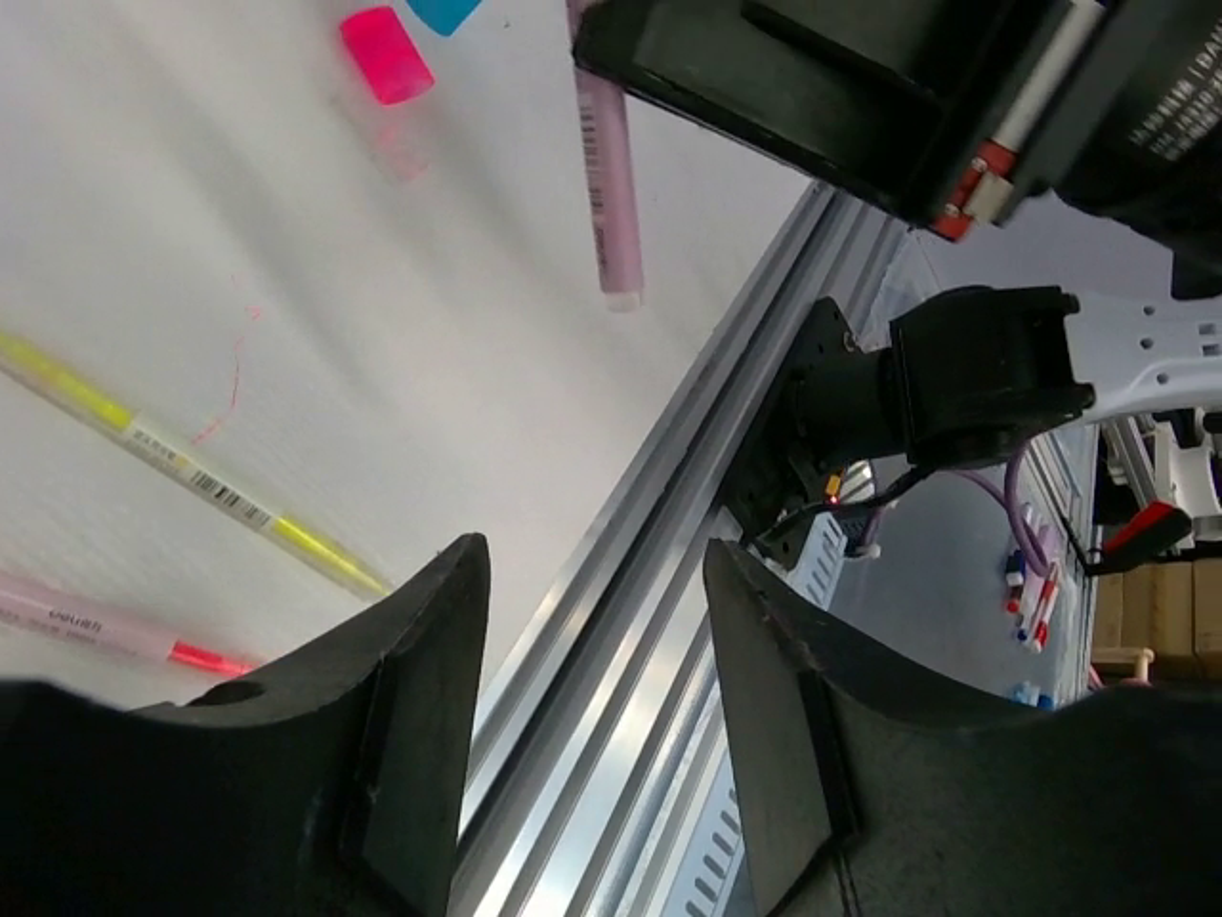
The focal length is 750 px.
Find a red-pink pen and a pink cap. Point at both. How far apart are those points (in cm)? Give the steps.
Red-pink pen: at (600, 100), depth ≈ 16.9 cm
Pink cap: at (375, 37), depth ≈ 28.0 cm
Offset in the image plane ≈ 11.8 cm
Depth offset = 28.0 − 16.9 = 11.1 cm
Distance = √(offset in the image plane² + depth offset²) = √(11.8² + 11.1²) = 16.2 cm
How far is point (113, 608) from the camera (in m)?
0.200
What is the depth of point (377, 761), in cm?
7.4
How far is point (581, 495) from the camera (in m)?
0.332
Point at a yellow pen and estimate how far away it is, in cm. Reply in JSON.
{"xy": [23, 362], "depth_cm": 19.3}
